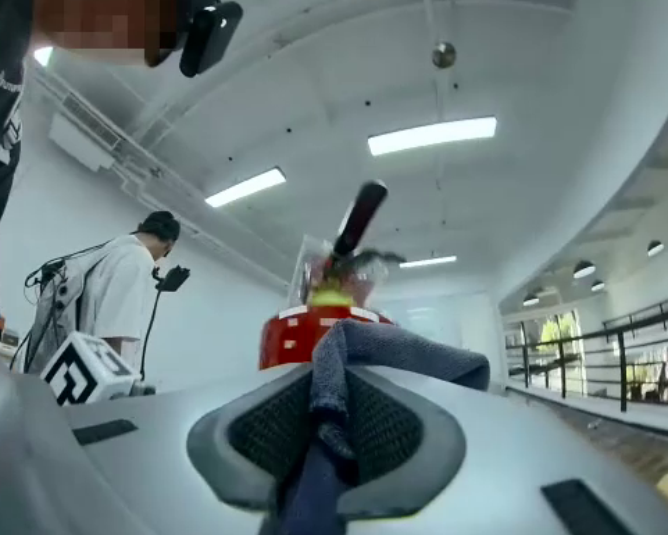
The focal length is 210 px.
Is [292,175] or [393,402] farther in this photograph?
[292,175]

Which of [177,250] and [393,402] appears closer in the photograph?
[393,402]

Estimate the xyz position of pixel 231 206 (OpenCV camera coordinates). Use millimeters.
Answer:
(-2160, -1277, 4047)

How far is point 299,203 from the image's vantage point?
159.38 inches

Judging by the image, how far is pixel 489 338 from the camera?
14.002ft

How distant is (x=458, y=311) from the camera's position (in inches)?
188.71

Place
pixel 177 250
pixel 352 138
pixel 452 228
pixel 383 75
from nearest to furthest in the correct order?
pixel 383 75 → pixel 352 138 → pixel 177 250 → pixel 452 228

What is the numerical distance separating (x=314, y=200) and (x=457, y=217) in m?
3.108

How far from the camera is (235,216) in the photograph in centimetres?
434.9

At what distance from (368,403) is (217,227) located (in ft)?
14.244

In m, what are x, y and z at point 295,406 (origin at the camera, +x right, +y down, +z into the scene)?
(-0.018, 0.064, 0.086)

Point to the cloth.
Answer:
(399,352)

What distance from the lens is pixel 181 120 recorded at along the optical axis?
1.954m

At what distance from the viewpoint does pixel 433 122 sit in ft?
5.145

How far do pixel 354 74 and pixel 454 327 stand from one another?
5377 mm

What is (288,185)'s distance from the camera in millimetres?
3580

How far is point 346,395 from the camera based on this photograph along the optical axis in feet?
0.315

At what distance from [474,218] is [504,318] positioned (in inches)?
103.58
